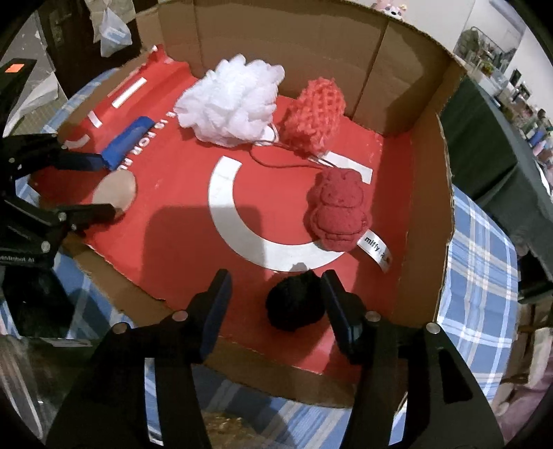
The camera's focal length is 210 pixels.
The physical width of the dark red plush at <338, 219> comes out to 4 centimeters.
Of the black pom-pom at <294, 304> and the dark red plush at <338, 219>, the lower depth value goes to the black pom-pom.
